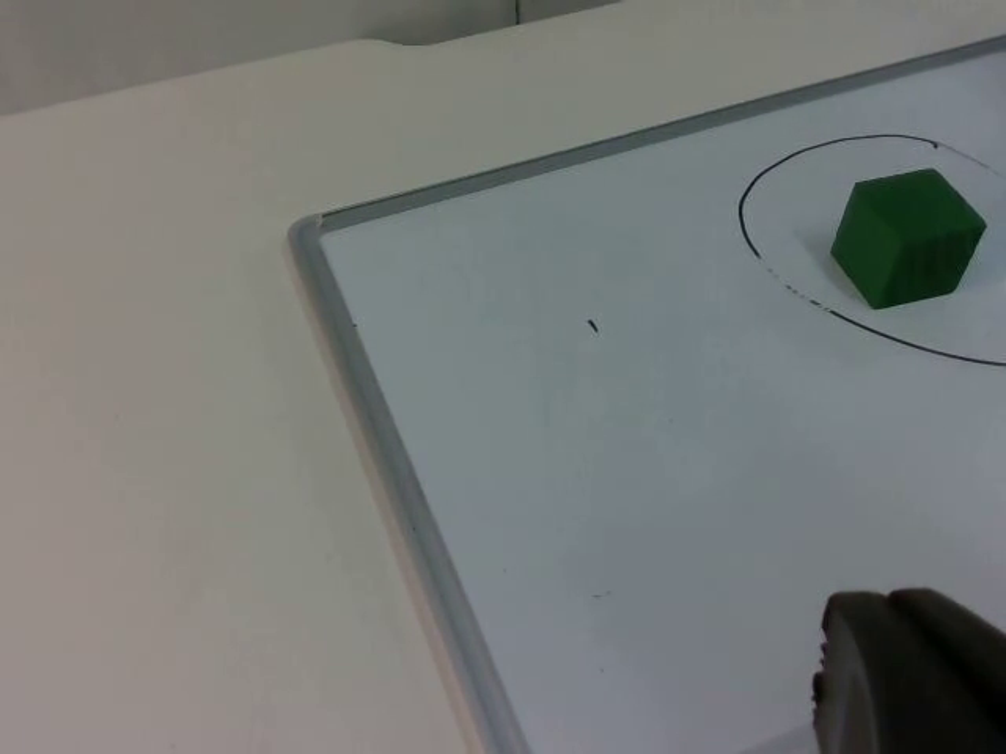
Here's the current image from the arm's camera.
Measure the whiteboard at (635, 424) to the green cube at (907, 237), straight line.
0.168 metres
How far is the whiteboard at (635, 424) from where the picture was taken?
0.480 metres
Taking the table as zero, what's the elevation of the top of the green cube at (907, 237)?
0.055 metres
